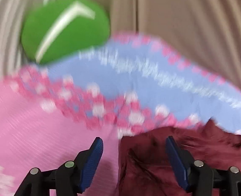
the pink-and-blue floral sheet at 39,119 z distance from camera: 23.6 centimeters
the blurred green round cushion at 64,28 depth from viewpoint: 39.1 centimeters
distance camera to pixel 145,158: 18.3 centimeters
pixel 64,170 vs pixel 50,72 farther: pixel 50,72
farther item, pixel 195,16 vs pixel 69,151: pixel 195,16
